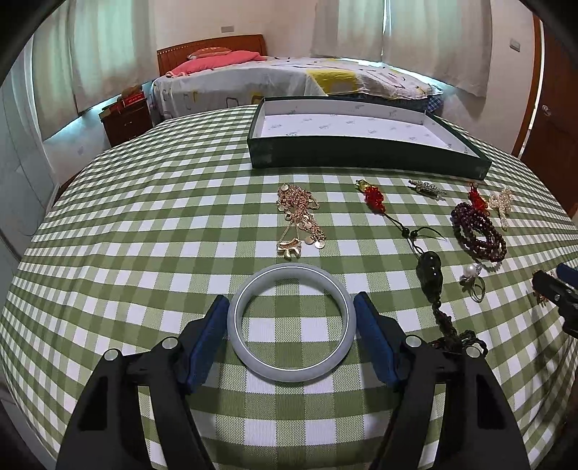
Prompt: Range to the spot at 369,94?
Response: 65.7 cm

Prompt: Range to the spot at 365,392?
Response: 8.9 cm

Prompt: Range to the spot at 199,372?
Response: 6.5 cm

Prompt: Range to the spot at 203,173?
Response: 22.4 cm

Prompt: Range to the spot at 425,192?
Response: 19.5 cm

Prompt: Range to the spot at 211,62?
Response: 140.1 cm

